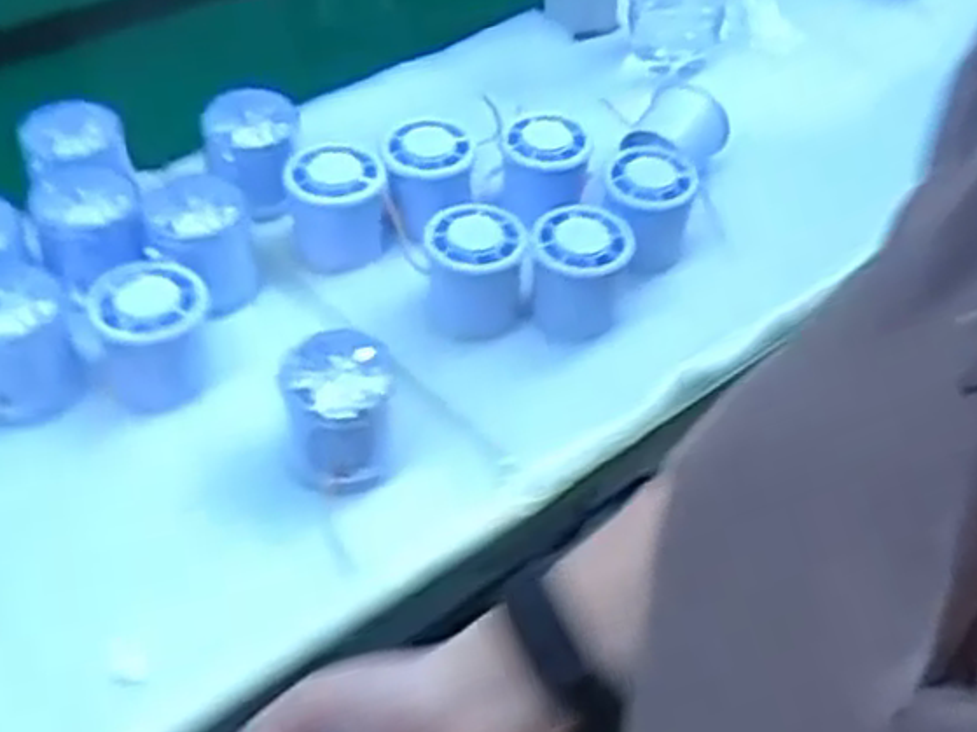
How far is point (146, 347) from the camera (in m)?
0.594
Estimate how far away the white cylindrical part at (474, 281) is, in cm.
67.7
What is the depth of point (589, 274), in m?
0.663
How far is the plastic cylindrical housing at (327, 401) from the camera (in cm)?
59.2
